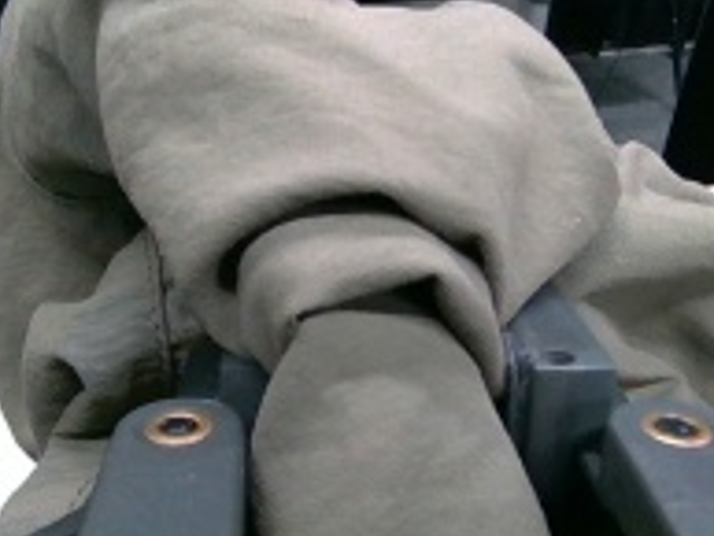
1. Nearer to camera: the spot at pixel (564, 20), or the olive cloth @ (323, 223)?
(a) the olive cloth @ (323, 223)
(b) the spot at pixel (564, 20)
(a) the olive cloth @ (323, 223)
2. Estimate the distance between the camera and the spot at pixel (357, 515).
(a) 4.1 cm
(b) 1.6 cm
(c) 2.6 cm
(d) 6.6 cm
(d) 6.6 cm
3. How far does the spot at pixel (149, 72) lie from the point of view of this shot?
(a) 8.9 cm
(b) 13.3 cm
(a) 8.9 cm
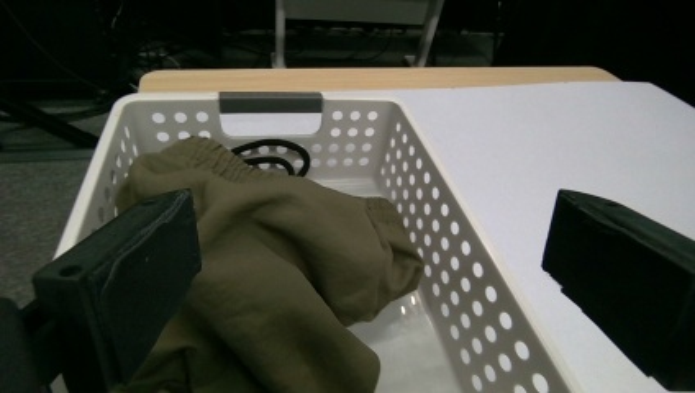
4. Nearer to camera: the grey handle @ (271, 102), or the white counter @ (558, 148)?
(a) the grey handle
(b) the white counter
(a) the grey handle
5. Estimate the distance between the camera and the spot at pixel (418, 274).
(a) 4.9 cm
(b) 10.8 cm
(c) 23.4 cm
(c) 23.4 cm
6. How far does the olive cloth @ (271, 246) lie from the point of view of this shot?
(a) 15.2 cm
(b) 29.5 cm
(a) 15.2 cm
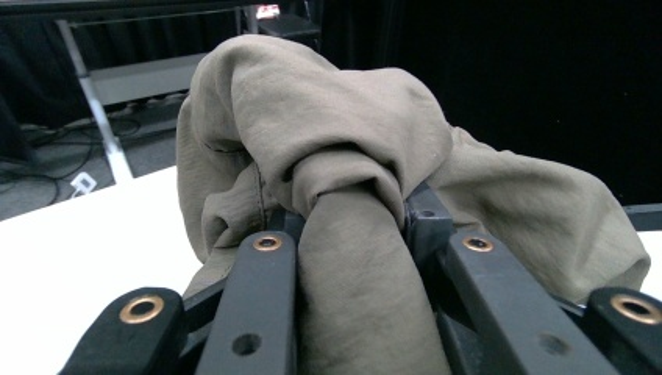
7. Nearer to camera: the spot at pixel (542, 182), or the cloth @ (328, 117)?
(a) the cloth @ (328, 117)
(b) the spot at pixel (542, 182)
(a) the cloth @ (328, 117)
8. Estimate the distance between the camera and the spot at pixel (578, 128).
(a) 94.0 cm
(b) 49.2 cm
(a) 94.0 cm
9. How far does the spot at pixel (47, 211) lie from the point of view of this shot?
(a) 38.3 cm
(b) 22.5 cm
(a) 38.3 cm
